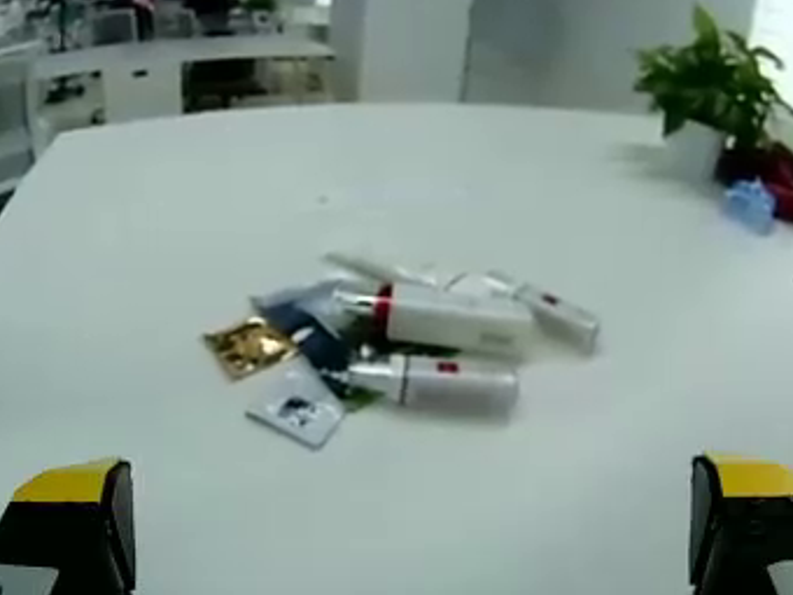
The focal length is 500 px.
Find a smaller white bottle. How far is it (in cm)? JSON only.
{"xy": [404, 311], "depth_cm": 39.0}
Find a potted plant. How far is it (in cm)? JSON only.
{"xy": [710, 87], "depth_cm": 85.3}
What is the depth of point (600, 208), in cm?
72.8
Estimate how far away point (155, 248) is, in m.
0.510
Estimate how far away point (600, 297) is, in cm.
49.9
